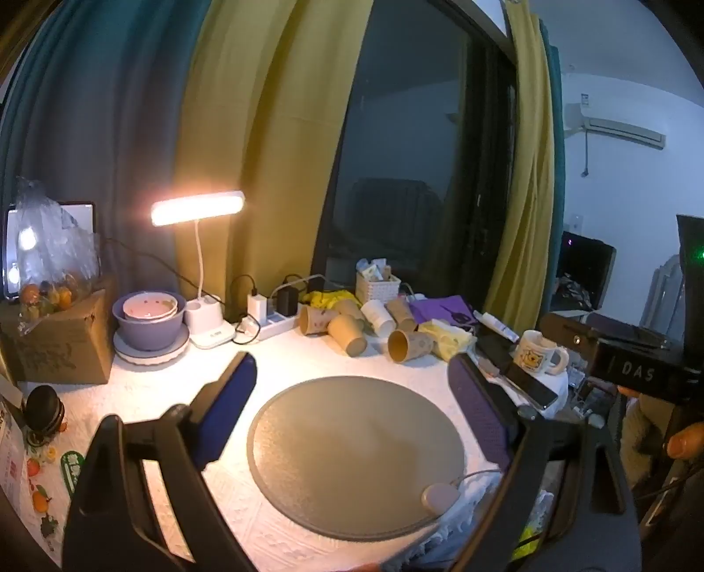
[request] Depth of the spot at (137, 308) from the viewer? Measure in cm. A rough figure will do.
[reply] I'd say 42 centimetres.
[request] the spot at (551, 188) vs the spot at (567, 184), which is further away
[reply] The spot at (567, 184), I'd say.
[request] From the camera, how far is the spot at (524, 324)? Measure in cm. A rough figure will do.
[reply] I'd say 109 centimetres.
